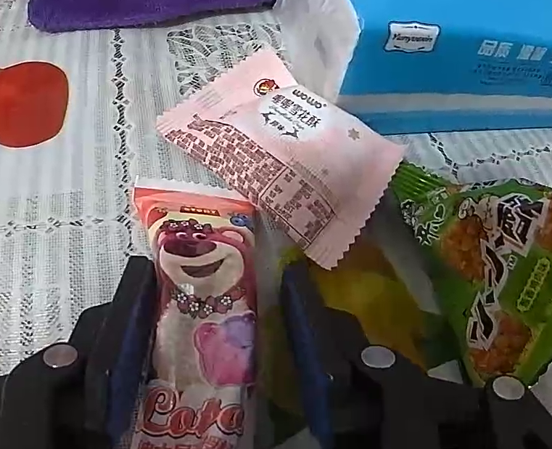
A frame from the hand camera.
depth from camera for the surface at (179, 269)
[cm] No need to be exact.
roughly 11 centimeters
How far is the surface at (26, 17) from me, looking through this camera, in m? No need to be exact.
roughly 0.18 meters
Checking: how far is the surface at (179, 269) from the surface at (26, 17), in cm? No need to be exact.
roughly 17 centimeters
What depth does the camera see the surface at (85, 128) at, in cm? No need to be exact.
roughly 15 centimeters
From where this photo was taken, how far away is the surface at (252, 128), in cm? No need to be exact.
roughly 14 centimeters
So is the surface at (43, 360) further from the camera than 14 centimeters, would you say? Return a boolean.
false
